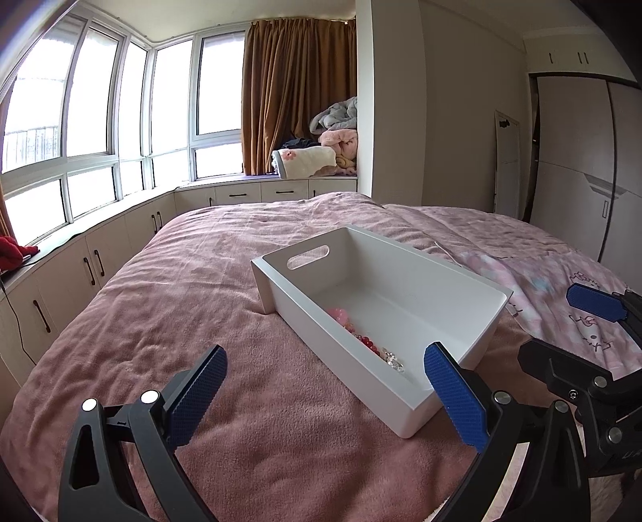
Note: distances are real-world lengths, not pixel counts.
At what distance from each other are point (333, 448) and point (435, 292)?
0.728 feet

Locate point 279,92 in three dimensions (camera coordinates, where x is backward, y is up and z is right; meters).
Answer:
(-1.691, 1.609, -0.381)

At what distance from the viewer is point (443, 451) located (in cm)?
16.7

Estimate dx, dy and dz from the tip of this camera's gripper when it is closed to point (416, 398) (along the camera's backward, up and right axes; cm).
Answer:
(-0.7, -4.4, 6.0)

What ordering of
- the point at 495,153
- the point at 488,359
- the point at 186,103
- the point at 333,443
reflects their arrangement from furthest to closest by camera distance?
the point at 186,103 → the point at 495,153 → the point at 488,359 → the point at 333,443

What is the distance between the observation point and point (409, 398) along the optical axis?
0.140m

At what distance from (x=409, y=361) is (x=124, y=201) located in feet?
6.625

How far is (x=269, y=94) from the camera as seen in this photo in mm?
1667

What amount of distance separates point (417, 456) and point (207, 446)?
0.199 m

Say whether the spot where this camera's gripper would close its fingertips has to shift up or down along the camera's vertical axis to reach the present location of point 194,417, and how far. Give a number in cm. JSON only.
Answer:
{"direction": "down", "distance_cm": 1.8}

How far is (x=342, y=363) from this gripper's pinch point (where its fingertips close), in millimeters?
116

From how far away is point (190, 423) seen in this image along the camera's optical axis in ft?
0.224

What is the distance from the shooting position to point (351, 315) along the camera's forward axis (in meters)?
0.368

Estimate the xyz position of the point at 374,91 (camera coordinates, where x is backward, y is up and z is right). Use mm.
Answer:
(-1185, 1146, 316)

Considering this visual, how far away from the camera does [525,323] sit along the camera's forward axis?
0.274 metres

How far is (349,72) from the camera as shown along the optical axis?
1.735 metres

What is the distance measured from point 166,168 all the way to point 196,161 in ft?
1.215

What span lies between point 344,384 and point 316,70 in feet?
8.187

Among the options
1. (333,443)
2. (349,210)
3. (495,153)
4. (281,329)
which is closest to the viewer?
(333,443)

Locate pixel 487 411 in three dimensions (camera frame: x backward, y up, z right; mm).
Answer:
(-60, -45, 55)

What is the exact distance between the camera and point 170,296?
0.386m

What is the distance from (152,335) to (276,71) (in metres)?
2.274

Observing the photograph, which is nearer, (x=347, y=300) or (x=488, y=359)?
(x=488, y=359)

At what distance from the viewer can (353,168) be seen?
5.868 feet

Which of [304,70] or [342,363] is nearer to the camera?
[342,363]

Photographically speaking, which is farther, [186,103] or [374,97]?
[186,103]

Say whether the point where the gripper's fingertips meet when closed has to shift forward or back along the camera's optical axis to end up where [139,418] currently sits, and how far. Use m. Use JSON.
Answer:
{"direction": "back", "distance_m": 0.080}
